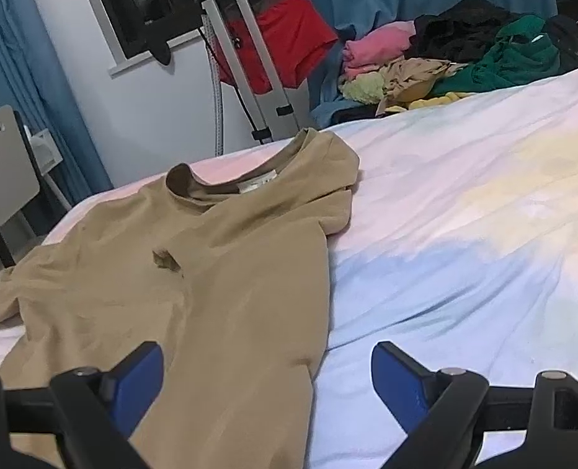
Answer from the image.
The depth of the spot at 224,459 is 0.254 meters.
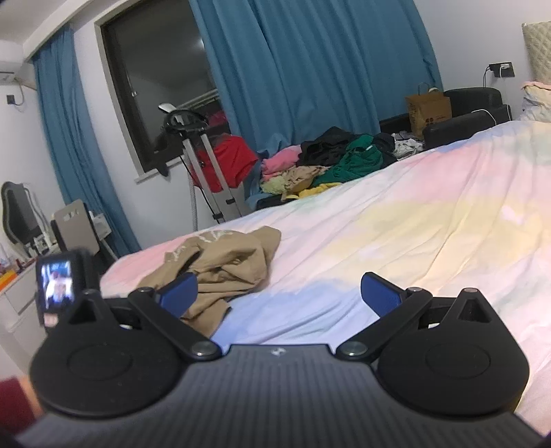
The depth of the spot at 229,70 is 1.439 meters.
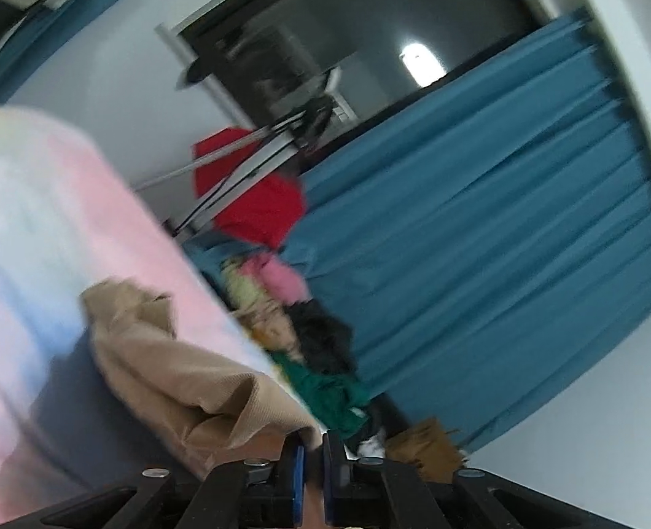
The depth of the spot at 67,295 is 0.374 meters.
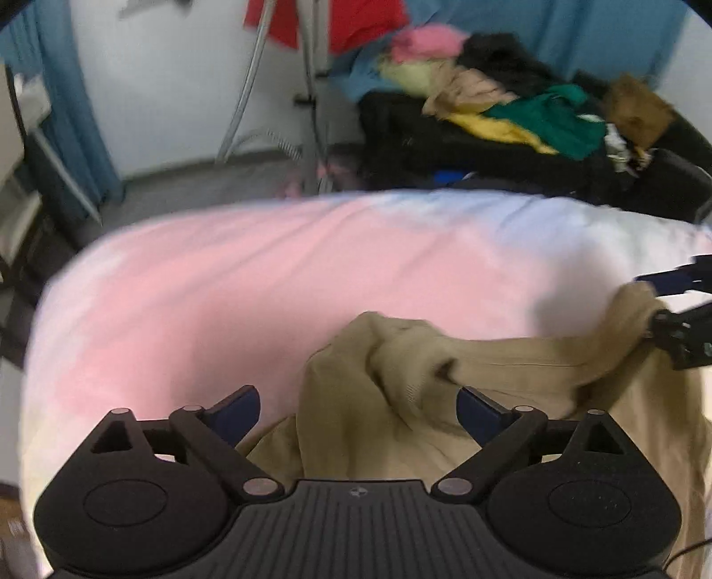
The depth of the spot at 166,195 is 1.141 meters.
